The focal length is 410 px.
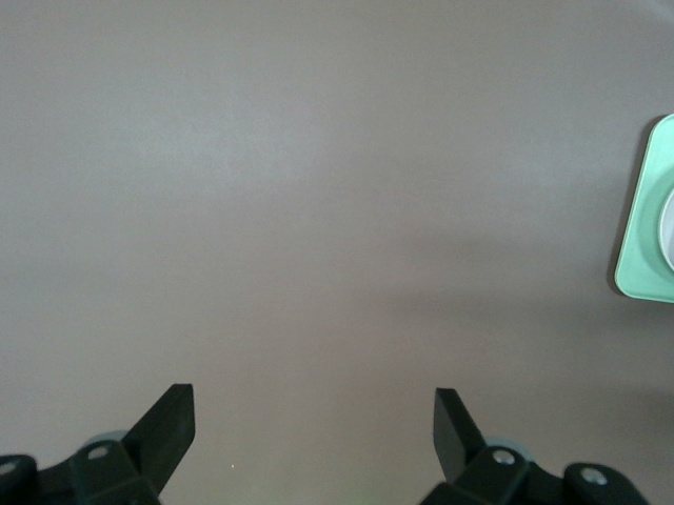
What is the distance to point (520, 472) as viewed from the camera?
100 millimetres

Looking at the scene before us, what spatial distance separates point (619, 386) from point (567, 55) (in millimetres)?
503

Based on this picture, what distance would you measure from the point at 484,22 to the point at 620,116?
23.3 cm

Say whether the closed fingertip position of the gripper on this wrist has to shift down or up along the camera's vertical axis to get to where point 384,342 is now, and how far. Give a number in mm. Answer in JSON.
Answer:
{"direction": "down", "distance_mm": 70}

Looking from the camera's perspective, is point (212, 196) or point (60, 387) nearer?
point (212, 196)

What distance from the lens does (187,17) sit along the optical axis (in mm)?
565

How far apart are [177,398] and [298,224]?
0.479m

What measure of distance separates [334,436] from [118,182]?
1.700 ft

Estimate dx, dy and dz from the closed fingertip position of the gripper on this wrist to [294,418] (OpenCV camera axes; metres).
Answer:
(-0.064, 0.199, 0.494)

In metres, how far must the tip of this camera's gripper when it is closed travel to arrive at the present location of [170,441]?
0.056

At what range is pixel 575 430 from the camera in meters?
0.645

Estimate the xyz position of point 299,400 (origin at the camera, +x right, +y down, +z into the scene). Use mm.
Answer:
(-65, 230, 653)

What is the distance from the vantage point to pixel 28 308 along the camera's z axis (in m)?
0.641

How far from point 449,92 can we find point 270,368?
0.493 metres

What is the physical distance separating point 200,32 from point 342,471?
0.708 meters

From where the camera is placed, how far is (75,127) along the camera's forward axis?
1.947 ft

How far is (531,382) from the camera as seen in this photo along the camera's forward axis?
25.02 inches

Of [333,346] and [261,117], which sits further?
[333,346]

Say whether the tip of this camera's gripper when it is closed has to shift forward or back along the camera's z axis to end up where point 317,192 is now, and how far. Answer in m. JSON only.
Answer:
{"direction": "forward", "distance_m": 0.434}

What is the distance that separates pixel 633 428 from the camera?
641mm

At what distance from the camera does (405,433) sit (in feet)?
2.153

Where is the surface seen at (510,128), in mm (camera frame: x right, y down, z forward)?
(241, -182, 577)

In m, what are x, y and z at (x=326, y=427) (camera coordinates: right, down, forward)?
(-0.022, 0.277, 0.659)

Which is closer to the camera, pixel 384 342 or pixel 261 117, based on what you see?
pixel 261 117

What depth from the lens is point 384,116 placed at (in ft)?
1.899
